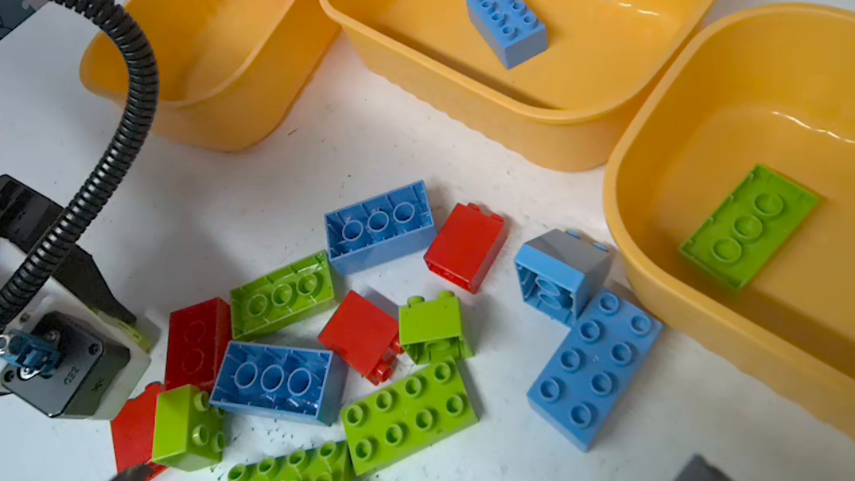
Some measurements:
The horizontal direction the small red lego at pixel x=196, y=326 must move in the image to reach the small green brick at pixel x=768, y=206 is right.
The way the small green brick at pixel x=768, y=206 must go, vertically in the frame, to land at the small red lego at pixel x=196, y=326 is down.
